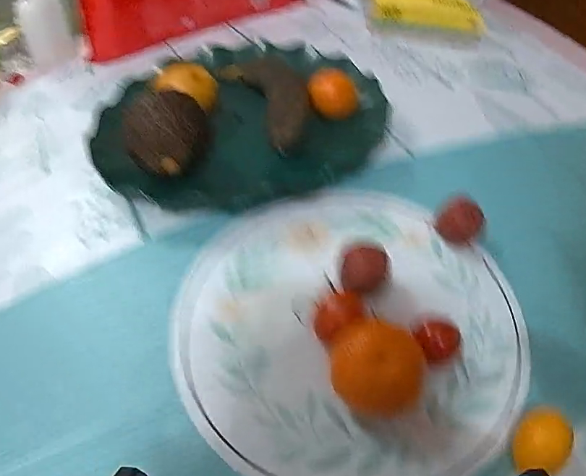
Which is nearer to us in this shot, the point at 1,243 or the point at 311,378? point at 311,378
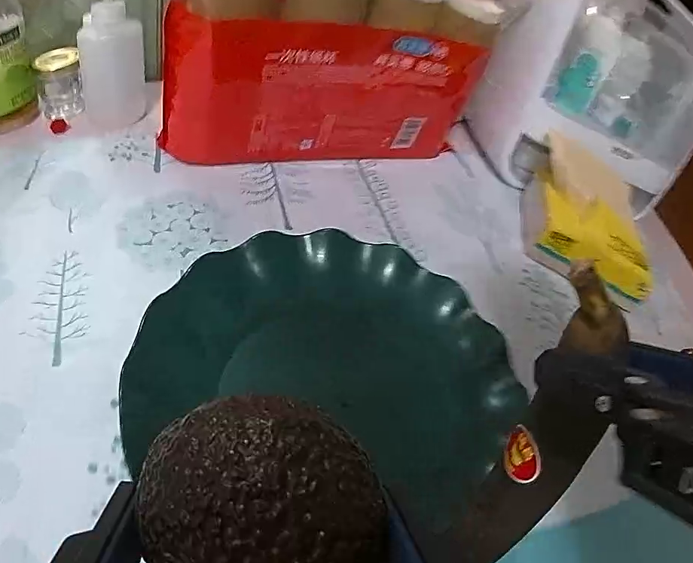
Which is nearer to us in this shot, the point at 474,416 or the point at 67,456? point at 67,456
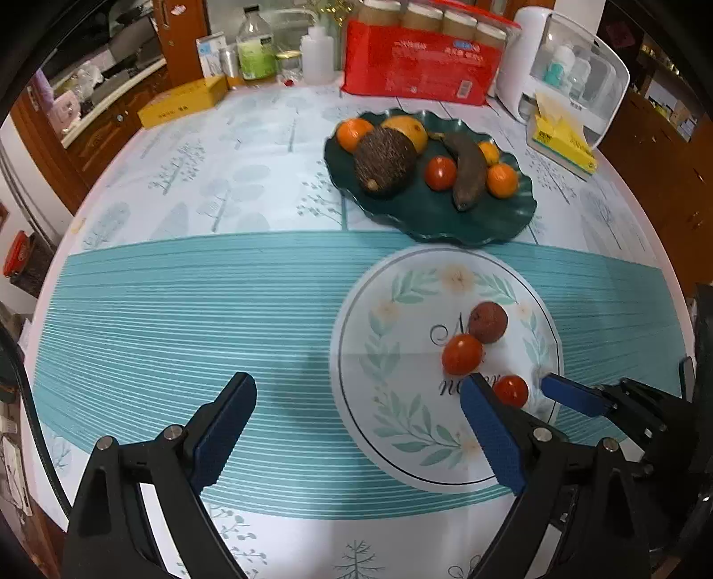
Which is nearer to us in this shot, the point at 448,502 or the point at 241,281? point at 448,502
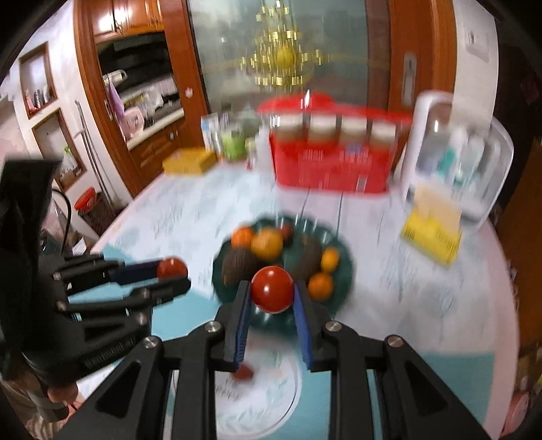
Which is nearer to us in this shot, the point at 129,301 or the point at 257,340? point at 129,301
